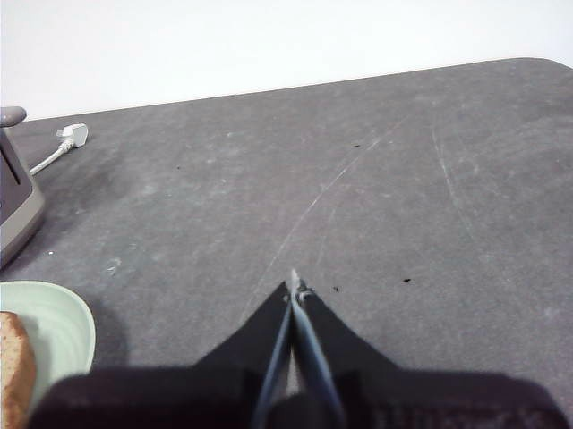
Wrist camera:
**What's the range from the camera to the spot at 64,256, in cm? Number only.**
37.6

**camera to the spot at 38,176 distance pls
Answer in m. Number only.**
0.536

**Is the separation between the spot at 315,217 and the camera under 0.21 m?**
no

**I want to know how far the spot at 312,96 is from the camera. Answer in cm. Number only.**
68.9

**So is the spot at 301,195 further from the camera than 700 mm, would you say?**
no

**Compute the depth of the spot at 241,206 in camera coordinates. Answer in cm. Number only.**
41.6

